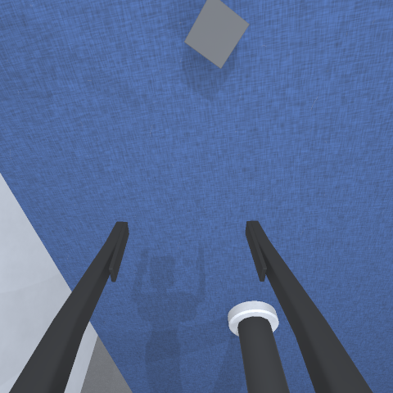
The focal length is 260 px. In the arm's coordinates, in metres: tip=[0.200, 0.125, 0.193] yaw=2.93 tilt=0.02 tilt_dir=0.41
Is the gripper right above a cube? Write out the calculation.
Cube: at (216, 32)
Going straight down, the gripper lands at: (187, 134)
Error right in the picture: about 0.025 m
Error up in the picture: about 0.103 m
Picture right, in the arm's axes = (cos(yaw), sin(yaw)) = (cos(2.93), sin(2.93)) = (-0.978, 0.210)
Picture up, in the arm's axes = (-sin(yaw), cos(yaw)) = (-0.210, -0.978)
Move = error right * picture right + error up * picture up = 0.025 * (-0.978, 0.210) + 0.103 * (-0.210, -0.978) = (-0.046, -0.095) m
New position = tip + move = (0.200, 0.125) + (-0.046, -0.095) = (0.154, 0.030) m
Length of the move = sqrt((-0.046)^2 + (-0.095)^2) = 0.106 m
Lined up (within 0.02 m)? 0.106 >= 0.02, so no
